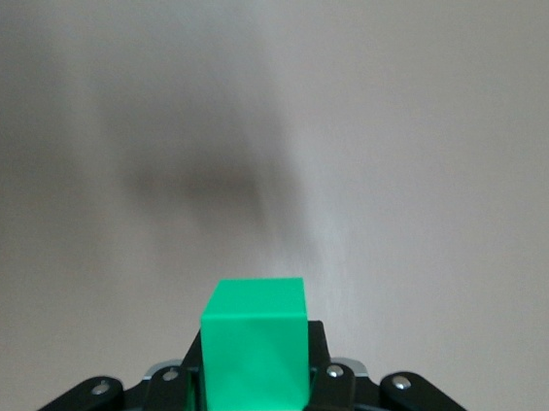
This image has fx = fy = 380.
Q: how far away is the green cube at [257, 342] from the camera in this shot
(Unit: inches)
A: ~4.9in
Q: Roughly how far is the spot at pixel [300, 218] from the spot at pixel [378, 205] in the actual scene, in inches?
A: ~2.4in
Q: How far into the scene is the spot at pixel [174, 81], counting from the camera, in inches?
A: ~11.3in
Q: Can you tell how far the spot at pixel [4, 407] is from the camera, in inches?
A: ~11.6in
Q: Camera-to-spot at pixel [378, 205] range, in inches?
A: ~11.6in
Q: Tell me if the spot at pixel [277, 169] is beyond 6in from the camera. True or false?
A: true
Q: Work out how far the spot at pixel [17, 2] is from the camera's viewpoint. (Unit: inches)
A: ~11.2in
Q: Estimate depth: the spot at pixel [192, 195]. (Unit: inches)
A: ~11.5in
